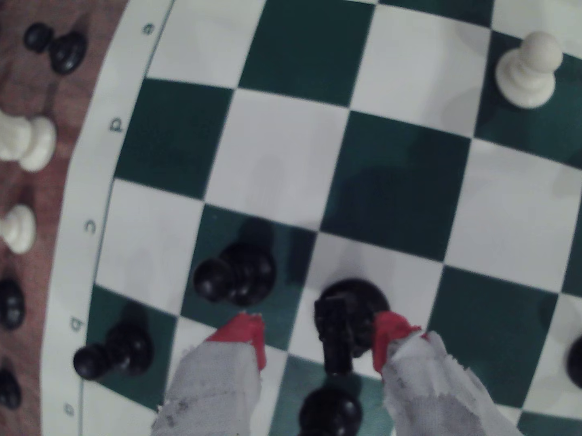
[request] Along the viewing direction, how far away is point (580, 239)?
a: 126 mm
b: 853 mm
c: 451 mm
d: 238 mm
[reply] a: 126 mm
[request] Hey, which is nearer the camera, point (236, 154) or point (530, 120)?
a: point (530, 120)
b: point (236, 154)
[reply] a: point (530, 120)
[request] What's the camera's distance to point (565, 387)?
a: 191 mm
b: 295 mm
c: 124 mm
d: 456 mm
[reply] c: 124 mm
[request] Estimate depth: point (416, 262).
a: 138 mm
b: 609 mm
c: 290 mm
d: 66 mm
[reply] a: 138 mm
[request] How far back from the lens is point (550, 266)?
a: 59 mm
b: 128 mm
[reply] b: 128 mm
